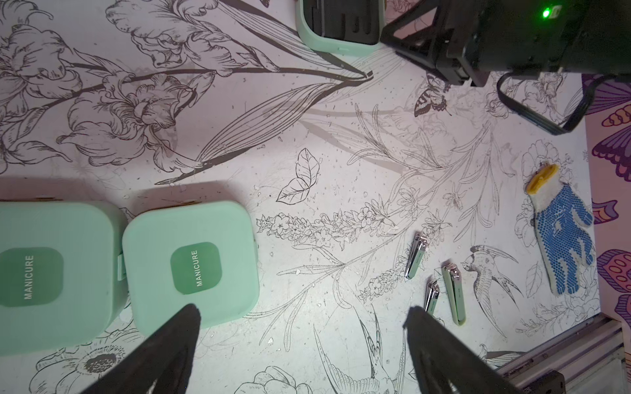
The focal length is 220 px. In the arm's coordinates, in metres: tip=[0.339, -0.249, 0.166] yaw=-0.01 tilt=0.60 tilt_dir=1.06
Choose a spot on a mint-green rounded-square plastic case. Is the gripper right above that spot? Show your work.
Mint-green rounded-square plastic case: at (189, 247)
Spot straight below the gripper: (260, 249)
Offset right in the picture ≈ -0.066 m
Offset up in the picture ≈ 0.011 m
Picture right, in the arm's axes = (cos(yaw), sin(yaw)) = (cos(-0.01), sin(-0.01)) = (1.000, -0.010)
Picture up, in the arm's axes = (-sin(yaw), cos(yaw)) = (0.010, 1.000)
Move = offset right · picture right + offset up · picture up = -0.066 · (1.000, -0.010) + 0.011 · (0.010, 1.000) = (-0.066, 0.012) m
Target = tip + move = (0.339, -0.249) + (-0.066, 0.012) = (0.273, -0.237) m
Length of the move = √((-0.066)² + 0.012²) = 0.067 m
Lined up (within 0.02 m)? 0.067 ≥ 0.02, so no
